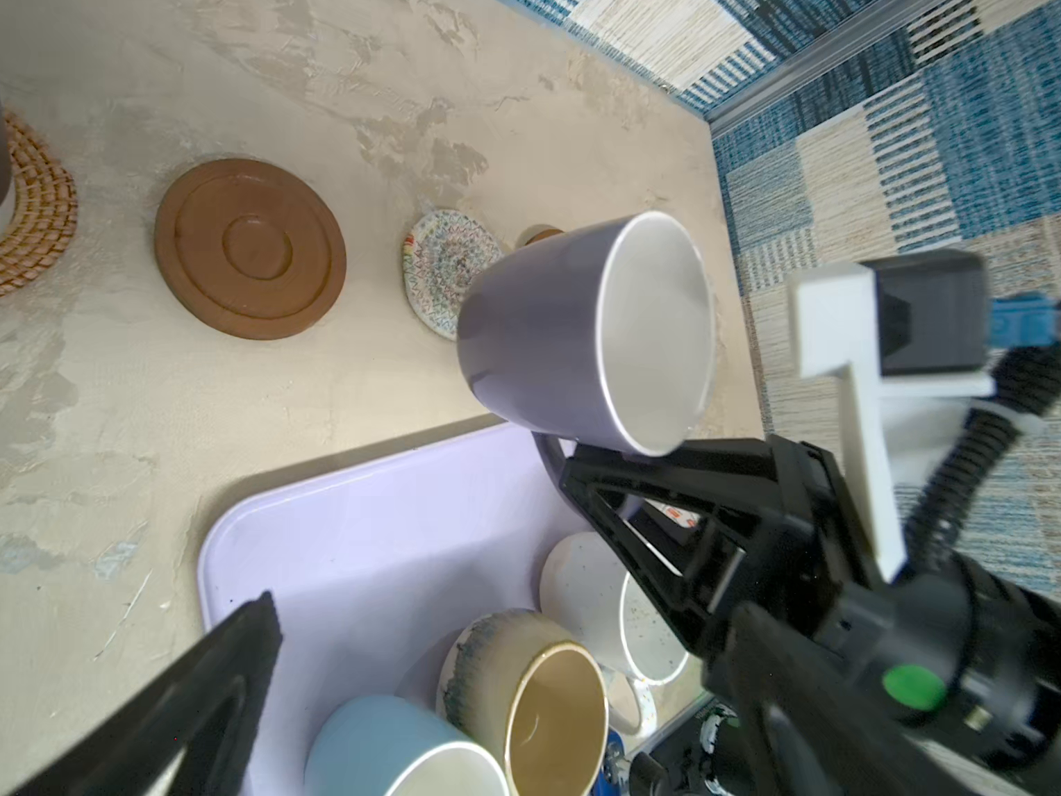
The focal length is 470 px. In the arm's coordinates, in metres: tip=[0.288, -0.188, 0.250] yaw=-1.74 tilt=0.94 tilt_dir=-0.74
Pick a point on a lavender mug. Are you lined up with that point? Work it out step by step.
Lavender mug: at (582, 330)
Spot straight below the gripper: (258, 556)
Error right in the picture ≈ 0.050 m
Error up in the picture ≈ 0.077 m
Picture right, in the arm's axes = (cos(yaw), sin(yaw)) = (cos(-1.74), sin(-1.74)) = (-0.168, -0.986)
Picture up, in the arm's axes = (-sin(yaw), cos(yaw)) = (0.986, -0.168)
Move = error right × picture right + error up × picture up = 0.050 × (-0.168, -0.986) + 0.077 × (0.986, -0.168) = (0.068, -0.062) m
Target = tip + move = (0.288, -0.188) + (0.068, -0.062) = (0.356, -0.250) m
Distance to move = √(0.068² + (-0.062)²) = 0.092 m
Lined up (within 0.02 m)? 0.092 ≥ 0.02, so no
